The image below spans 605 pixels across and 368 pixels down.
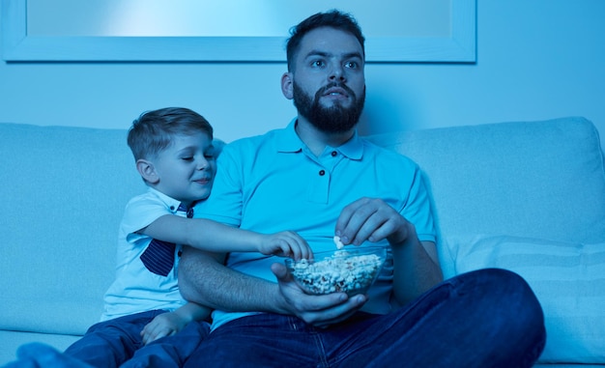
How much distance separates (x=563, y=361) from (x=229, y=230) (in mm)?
829

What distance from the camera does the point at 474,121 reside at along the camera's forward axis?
2010 mm

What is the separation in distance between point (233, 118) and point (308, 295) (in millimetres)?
1006

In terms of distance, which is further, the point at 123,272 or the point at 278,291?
the point at 123,272

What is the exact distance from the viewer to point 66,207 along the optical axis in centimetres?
166

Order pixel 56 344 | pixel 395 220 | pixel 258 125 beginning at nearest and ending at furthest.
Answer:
pixel 395 220 → pixel 56 344 → pixel 258 125

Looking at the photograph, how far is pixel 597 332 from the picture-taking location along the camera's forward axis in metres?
1.30

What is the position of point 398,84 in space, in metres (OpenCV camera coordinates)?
(0.33, -0.35, 1.99)

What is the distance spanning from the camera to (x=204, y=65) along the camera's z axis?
6.49 ft

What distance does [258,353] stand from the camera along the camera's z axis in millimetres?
1149

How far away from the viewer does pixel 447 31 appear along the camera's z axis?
77.2 inches

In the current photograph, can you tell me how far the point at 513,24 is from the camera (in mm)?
1992

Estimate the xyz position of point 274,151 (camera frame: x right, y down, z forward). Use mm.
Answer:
(-77, -91, 1593)

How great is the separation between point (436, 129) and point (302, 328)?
31.7 inches

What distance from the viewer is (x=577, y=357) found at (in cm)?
131

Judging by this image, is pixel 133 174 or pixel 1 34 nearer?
pixel 133 174

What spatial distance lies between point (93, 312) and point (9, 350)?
0.22 metres

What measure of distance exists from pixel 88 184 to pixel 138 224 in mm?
317

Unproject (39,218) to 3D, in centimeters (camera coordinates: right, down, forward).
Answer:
(-76, 10, 166)

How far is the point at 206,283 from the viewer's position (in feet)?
4.51

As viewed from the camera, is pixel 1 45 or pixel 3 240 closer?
pixel 3 240

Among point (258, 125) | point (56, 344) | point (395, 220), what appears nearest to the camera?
point (395, 220)

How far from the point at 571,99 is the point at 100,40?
1647 mm
